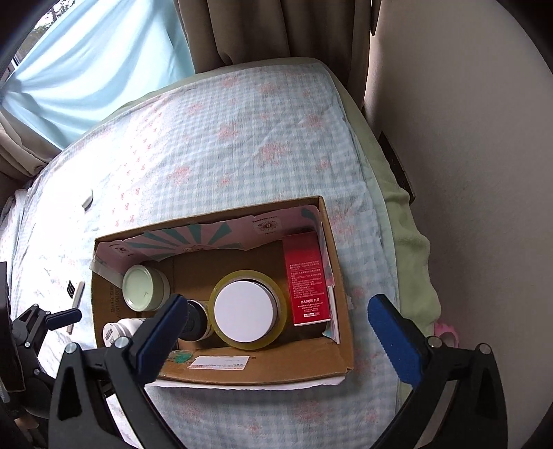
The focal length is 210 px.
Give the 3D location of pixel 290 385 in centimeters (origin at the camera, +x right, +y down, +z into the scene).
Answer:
(1.2, 13.1, 15.3)

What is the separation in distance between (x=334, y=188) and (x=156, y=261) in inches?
12.09

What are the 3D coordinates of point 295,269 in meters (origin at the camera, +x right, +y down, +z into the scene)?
(0.021, 0.037, 0.237)

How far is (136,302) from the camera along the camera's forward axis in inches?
9.74

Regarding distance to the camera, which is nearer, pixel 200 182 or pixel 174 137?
pixel 200 182

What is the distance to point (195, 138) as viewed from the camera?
38.0cm

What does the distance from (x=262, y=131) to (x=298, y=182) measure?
0.136 m

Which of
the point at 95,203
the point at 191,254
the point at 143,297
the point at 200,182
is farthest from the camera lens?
the point at 95,203

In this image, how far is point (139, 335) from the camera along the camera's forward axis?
0.068 meters

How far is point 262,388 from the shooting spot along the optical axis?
6.02 inches

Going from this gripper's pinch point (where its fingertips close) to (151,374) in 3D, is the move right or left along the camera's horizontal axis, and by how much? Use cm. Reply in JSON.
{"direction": "left", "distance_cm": 5.1}

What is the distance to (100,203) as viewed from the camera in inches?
14.66

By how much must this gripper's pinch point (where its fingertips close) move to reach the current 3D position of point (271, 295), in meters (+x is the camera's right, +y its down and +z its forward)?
(-0.007, 0.026, 0.093)

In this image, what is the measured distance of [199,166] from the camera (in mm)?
350

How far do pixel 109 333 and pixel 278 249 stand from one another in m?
0.250

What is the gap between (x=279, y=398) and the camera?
0.729 feet

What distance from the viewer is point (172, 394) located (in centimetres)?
23.3

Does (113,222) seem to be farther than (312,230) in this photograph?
Yes

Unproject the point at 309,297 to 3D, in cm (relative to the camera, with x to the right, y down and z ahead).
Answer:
(3.6, 6.7, 22.6)

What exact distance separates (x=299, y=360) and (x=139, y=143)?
0.558 metres

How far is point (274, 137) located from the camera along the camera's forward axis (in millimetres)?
354

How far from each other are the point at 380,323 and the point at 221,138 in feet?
1.293

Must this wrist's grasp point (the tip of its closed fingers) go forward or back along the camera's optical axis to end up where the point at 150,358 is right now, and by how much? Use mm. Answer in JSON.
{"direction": "back", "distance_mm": 66}

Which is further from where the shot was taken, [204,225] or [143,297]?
[143,297]

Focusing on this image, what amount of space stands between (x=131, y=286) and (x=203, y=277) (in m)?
0.117

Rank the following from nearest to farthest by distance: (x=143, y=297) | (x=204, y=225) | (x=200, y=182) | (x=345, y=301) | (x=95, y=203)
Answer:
1. (x=345, y=301)
2. (x=204, y=225)
3. (x=143, y=297)
4. (x=200, y=182)
5. (x=95, y=203)

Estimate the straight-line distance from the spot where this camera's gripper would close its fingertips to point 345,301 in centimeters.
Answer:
7.0
